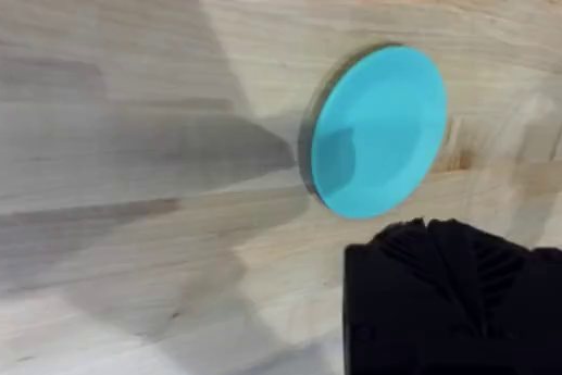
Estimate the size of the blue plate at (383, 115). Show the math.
Physical size ≈ 11.3 cm
Opposite edges: (338, 213), (419, 51)
Size in the image = sqrt((419 - 338)^2 + (213 - 51)^2) = 181 px
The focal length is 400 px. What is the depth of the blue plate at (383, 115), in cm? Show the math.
Depth = focal length * physical size / size in the image = 400 * 11.3 / 181 = 25.0 cm
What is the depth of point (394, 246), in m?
0.17
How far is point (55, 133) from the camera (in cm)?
15.6
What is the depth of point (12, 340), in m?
0.18
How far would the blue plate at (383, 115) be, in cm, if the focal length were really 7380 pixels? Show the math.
Depth = focal length * physical size / size in the image = 7380 * 11.3 / 181 = 460.7 cm
